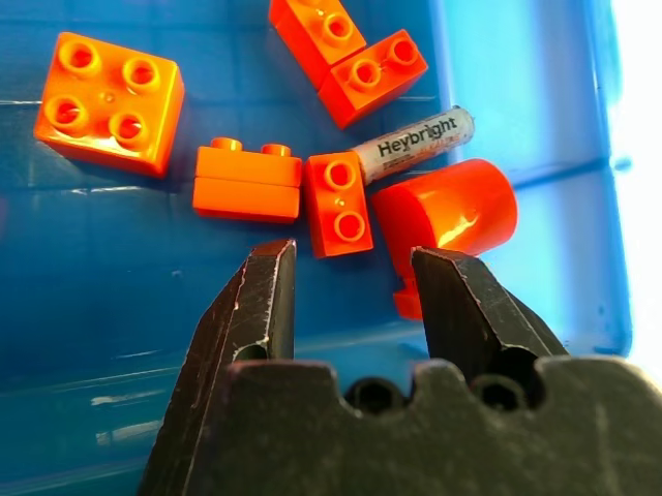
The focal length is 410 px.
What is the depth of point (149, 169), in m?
0.122
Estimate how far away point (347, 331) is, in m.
0.140
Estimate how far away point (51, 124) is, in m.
0.108
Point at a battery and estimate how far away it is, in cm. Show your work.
Position in the image: (411, 146)
Endpoints: (408, 125), (423, 160)
Span in pixels = √((423 − 408)² + (160 − 125)²) = 38 px
Real span ≈ 1.3 cm
Depth = focal length × real span / span in pixels = 410 × 1.3 / 38 = 14.0 cm
